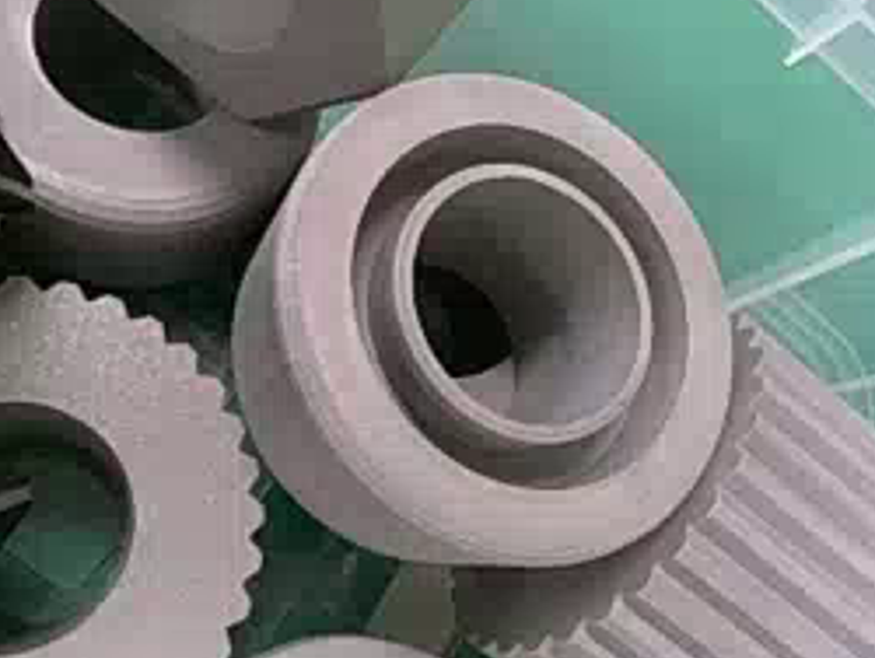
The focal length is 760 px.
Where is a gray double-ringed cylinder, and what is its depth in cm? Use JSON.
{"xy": [519, 467], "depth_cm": 14.6}
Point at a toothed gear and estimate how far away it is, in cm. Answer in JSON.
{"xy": [701, 642], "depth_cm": 14.4}
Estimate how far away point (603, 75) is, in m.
0.180
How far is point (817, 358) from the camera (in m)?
0.204
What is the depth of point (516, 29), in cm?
18.3
